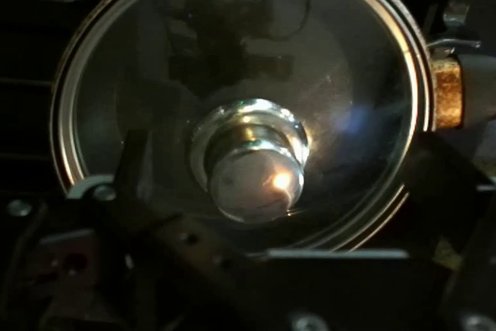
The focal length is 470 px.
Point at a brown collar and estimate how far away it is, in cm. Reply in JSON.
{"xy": [448, 94], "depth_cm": 24.4}
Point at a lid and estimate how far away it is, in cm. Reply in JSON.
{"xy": [236, 65], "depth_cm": 25.2}
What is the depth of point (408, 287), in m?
0.087
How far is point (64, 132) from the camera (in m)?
0.243
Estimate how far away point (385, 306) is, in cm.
8.3
